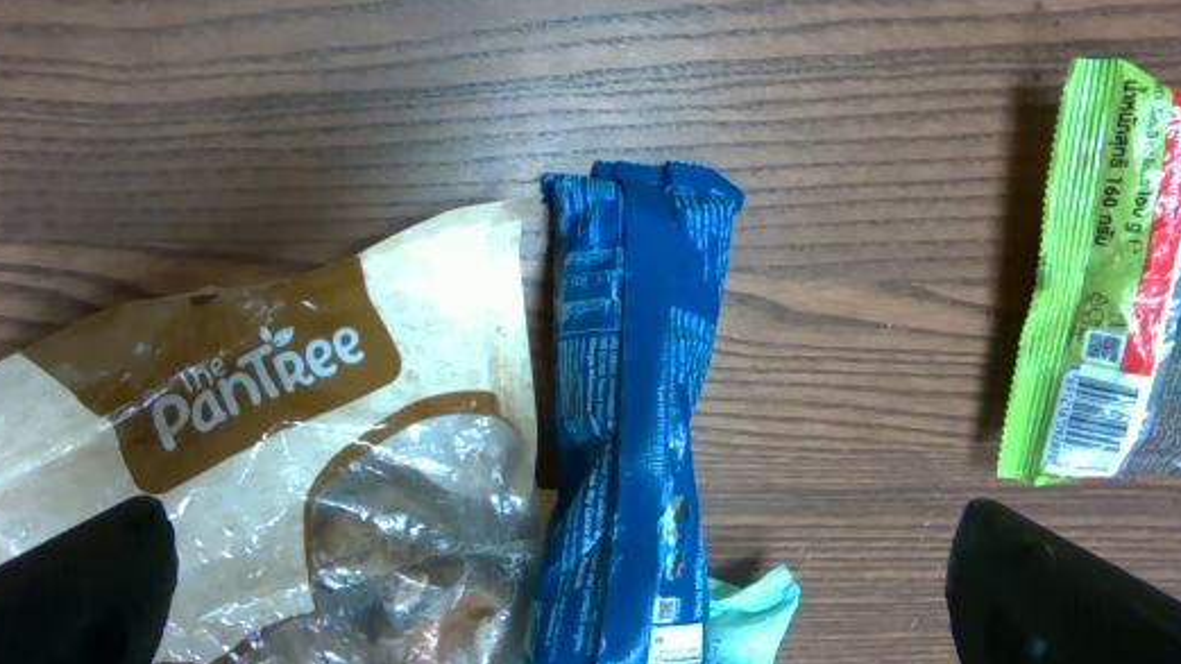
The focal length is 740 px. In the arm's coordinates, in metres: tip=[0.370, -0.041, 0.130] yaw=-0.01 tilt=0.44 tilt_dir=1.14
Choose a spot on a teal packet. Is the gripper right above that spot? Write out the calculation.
Teal packet: pixel (753, 610)
Going straight down, the gripper lands at: (472, 382)
Offset right in the image ≈ 0.091 m
Offset up in the image ≈ -0.079 m
Image right, in the arm's axes = (cos(yaw), sin(yaw)) = (cos(-0.01), sin(-0.01)) = (1.000, -0.010)
Image up, in the arm's axes = (-sin(yaw), cos(yaw)) = (0.010, 1.000)
Move = offset right × image right + offset up × image up = 0.091 × (1.000, -0.010) + (-0.079) × (0.010, 1.000) = (0.090, -0.080) m
New position = tip + move = (0.370, -0.041) + (0.090, -0.080) = (0.460, -0.121) m
Length of the move = √(0.090² + (-0.080)²) = 0.120 m
Lined up (within 0.02 m)? 0.120 ≥ 0.02, so no
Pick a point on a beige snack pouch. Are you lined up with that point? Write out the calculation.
Beige snack pouch: pixel (304, 404)
Going straight down, the gripper lands at: (472, 382)
Offset right in the image ≈ -0.043 m
Offset up in the image ≈ -0.003 m
Image right, in the arm's axes = (cos(yaw), sin(yaw)) = (cos(-0.01), sin(-0.01)) = (1.000, -0.010)
Image up, in the arm's axes = (-sin(yaw), cos(yaw)) = (0.010, 1.000)
Move = offset right × image right + offset up × image up = -0.043 × (1.000, -0.010) + (-0.003) × (0.010, 1.000) = (-0.043, -0.003) m
New position = tip + move = (0.370, -0.041) + (-0.043, -0.003) = (0.327, -0.044) m
Length of the move = √((-0.043)² + (-0.003)²) = 0.043 m
Lined up (within 0.02 m)? 0.043 ≥ 0.02, so no
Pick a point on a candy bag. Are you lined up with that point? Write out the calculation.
Candy bag: pixel (1145, 356)
Going straight down, the gripper lands at: (472, 382)
Offset right in the image ≈ 0.223 m
Offset up in the image ≈ 0.002 m
Image right, in the arm's axes = (cos(yaw), sin(yaw)) = (cos(-0.01), sin(-0.01)) = (1.000, -0.010)
Image up, in the arm's axes = (-sin(yaw), cos(yaw)) = (0.010, 1.000)
Move = offset right × image right + offset up × image up = 0.223 × (1.000, -0.010) + 0.002 × (0.010, 1.000) = (0.223, 0.000) m
New position = tip + move = (0.370, -0.041) + (0.223, 0.000) = (0.593, -0.041) m
Length of the move = √(0.223² + 0.000²) = 0.223 m
Lined up (within 0.02 m)? 0.223 ≥ 0.02, so no
